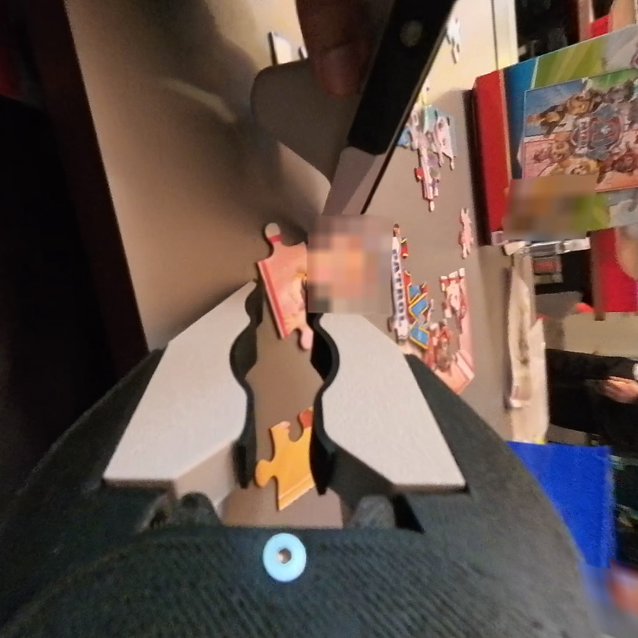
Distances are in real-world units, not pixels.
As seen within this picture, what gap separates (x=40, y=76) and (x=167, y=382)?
0.11 meters

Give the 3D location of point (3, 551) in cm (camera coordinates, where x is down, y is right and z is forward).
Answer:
(3.5, -4.8, 5.0)

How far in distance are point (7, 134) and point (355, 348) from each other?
121mm

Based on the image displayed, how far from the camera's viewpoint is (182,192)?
12.7 centimetres

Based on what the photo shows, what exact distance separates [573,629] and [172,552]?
55 millimetres

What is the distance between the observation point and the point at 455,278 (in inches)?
14.45

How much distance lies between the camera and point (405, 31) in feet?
0.32

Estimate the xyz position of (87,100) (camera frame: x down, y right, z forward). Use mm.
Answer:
(-68, -72, 101)

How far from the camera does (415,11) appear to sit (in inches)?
3.62

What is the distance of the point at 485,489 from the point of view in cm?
6.6

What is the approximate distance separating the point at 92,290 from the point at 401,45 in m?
0.12

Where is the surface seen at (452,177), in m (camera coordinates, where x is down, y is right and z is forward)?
(-0.142, 0.130, 0.363)

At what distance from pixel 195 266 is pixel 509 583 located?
12.2 cm

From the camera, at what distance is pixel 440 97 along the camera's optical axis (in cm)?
34.1

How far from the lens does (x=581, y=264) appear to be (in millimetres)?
1618

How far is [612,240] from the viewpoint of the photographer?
4.982 ft

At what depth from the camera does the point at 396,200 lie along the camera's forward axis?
0.27 m
